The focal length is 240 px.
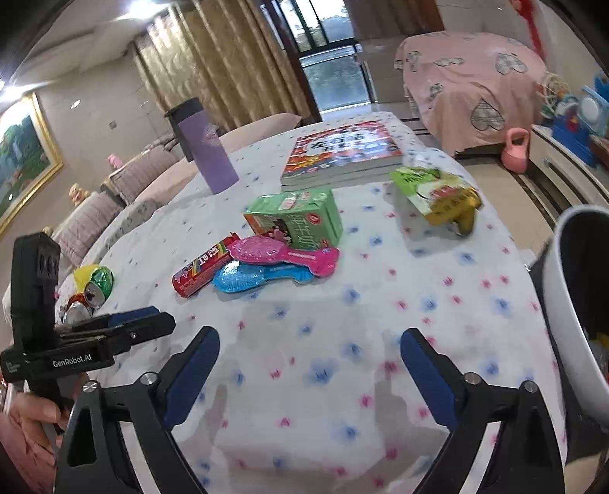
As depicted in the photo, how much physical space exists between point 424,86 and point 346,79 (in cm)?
222.6

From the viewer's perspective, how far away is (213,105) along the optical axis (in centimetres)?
200.2

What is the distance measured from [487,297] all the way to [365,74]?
368.4 cm

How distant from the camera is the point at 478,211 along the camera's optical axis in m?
0.180

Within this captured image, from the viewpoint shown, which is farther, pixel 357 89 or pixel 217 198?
pixel 357 89

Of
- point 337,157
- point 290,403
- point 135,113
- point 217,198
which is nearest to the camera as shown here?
point 290,403

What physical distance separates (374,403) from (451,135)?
1315mm

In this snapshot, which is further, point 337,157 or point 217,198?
point 217,198

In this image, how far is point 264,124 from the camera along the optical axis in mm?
1684

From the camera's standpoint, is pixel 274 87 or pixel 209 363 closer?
pixel 209 363

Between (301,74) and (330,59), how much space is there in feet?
4.726

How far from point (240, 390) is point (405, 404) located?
110 millimetres

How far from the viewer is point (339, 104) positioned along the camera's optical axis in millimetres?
3146

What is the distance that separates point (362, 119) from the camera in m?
0.497

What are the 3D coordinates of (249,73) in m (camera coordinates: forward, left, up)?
(1.742, 0.509, 1.625)

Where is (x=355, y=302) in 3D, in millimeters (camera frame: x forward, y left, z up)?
(167, -37, -40)

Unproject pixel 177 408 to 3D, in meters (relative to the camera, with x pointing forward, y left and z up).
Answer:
(0.059, 0.045, -0.055)

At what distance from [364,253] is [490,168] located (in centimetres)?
134.4

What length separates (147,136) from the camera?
2.258 meters

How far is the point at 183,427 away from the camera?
0.411 feet

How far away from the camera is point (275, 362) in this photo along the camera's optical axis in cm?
15.1

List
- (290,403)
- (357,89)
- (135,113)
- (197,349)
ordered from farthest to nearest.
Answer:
(357,89) → (135,113) → (290,403) → (197,349)

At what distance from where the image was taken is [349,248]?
20.9cm
